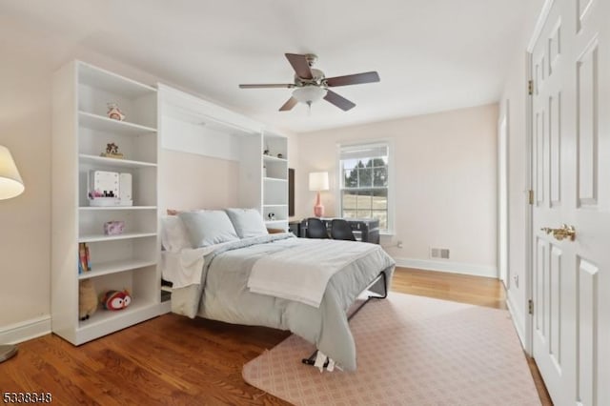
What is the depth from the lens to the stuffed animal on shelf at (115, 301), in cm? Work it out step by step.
Edges: (100, 300), (131, 300)
Actual size parallel to the image plane ≈ 29.7 cm
Size in the image = 131 − 100 = 31 px
Focal length ≈ 290 px
Depth = focal length × actual size / size in the image = 290 × 29.7 / 31 = 277.8 cm
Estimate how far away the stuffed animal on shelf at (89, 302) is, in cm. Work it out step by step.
Edges: (88, 278), (88, 318)
Actual size parallel to the image plane ≈ 33.6 cm
Size in the image = 318 − 278 = 40 px
Depth = focal length × actual size / size in the image = 290 × 33.6 / 40 = 243.6 cm
